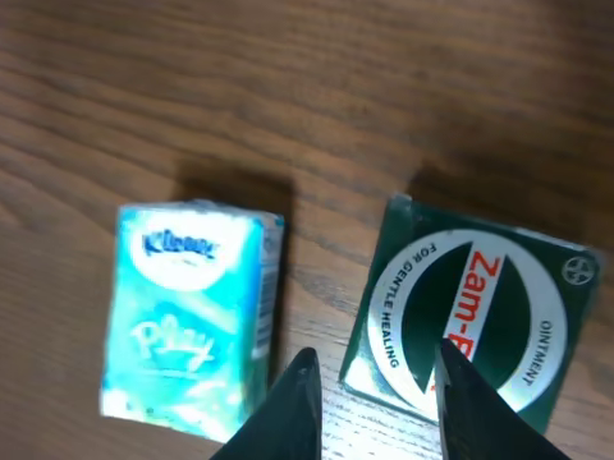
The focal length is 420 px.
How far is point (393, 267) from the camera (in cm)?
12.4
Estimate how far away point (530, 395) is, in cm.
11.7
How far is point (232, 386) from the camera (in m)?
0.134
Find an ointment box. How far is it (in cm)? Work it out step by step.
Position in the image: (509, 294)
Edges: (364, 293), (572, 352)
Size in the image = √((572 - 364)² + (352 - 293)²) = 216 px
Actual size ≈ 6.1 cm
Distance from the camera = focal length × actual size / size in the image = 420 × 6.1 / 216 = 11.9 cm
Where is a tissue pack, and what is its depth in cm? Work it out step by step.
Position in the image: (189, 313)
Edges: (177, 430), (204, 200)
Size in the image = √((204 - 177)² + (430 - 200)²) = 232 px
Actual size ≈ 7.6 cm
Distance from the camera = focal length × actual size / size in the image = 420 × 7.6 / 232 = 13.8 cm
